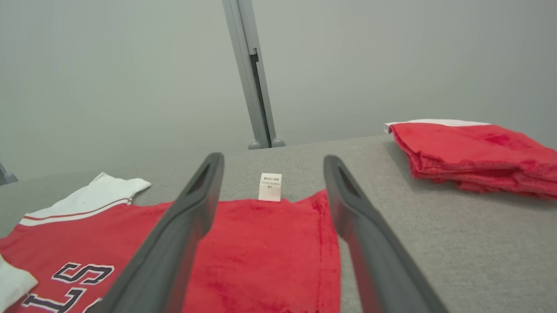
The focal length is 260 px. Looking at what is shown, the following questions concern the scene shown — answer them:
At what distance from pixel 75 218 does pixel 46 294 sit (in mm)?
125

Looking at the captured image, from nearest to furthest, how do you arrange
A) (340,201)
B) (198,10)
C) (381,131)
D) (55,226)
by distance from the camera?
(340,201) → (55,226) → (198,10) → (381,131)

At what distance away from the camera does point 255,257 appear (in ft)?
0.782

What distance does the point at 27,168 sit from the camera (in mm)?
909

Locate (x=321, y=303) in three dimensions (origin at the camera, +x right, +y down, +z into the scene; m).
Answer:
(0.033, 0.111, 0.195)

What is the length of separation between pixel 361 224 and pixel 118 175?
0.504 m

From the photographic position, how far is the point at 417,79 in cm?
64.7

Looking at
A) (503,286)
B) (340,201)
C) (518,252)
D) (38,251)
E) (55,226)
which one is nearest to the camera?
(340,201)

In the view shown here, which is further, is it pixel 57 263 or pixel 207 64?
pixel 207 64

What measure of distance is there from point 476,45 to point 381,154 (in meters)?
0.480

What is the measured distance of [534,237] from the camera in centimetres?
21.6

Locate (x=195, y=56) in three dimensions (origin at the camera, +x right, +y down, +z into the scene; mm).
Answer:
(-221, -267, 665)

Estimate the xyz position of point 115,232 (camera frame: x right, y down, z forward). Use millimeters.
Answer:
(-195, 90, 301)

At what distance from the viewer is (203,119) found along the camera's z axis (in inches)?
29.52

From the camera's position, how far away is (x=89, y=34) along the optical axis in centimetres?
65.9

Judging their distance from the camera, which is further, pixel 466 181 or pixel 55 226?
pixel 55 226

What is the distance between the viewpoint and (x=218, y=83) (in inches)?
27.44

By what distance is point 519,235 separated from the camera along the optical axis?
221 mm

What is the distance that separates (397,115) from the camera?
698 millimetres

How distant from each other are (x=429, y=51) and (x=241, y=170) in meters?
0.558

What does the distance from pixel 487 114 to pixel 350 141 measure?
0.503 meters

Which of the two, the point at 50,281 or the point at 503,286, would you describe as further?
the point at 50,281

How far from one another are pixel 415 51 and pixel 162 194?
0.647 metres
